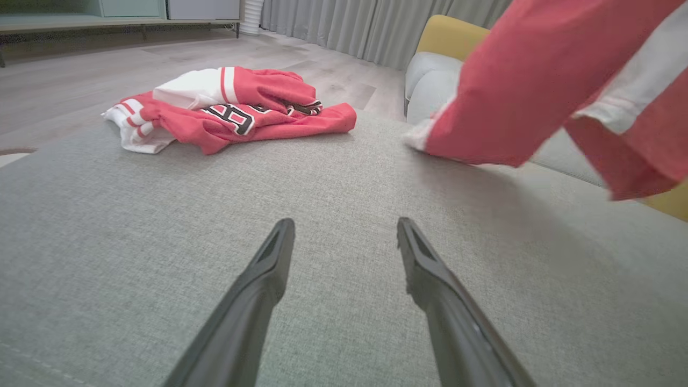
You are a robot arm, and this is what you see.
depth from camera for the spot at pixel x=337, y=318 15 centimeters.
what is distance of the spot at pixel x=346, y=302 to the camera 16 centimeters.
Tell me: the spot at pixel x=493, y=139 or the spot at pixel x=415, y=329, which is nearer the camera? The spot at pixel x=415, y=329.
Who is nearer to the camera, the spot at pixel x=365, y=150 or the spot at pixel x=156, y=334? The spot at pixel x=156, y=334.
